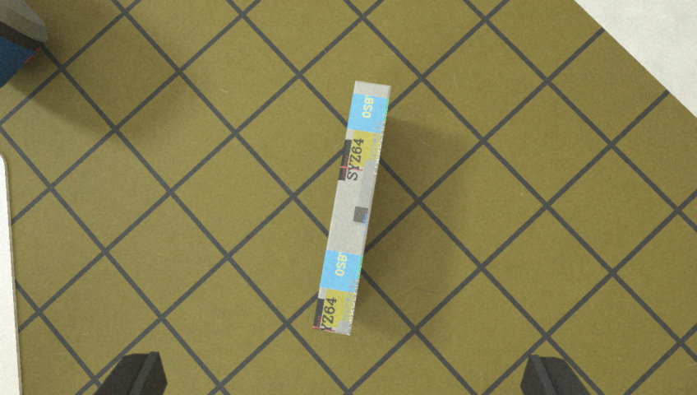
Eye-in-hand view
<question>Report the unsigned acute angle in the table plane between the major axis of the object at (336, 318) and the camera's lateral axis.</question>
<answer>Approximately 80°.</answer>
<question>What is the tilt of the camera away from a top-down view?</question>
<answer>Approximately 5°.</answer>
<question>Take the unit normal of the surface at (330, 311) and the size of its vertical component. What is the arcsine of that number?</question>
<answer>Approximately 90°.</answer>
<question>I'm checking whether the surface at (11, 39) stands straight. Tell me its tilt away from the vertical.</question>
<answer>Approximately 7°.</answer>
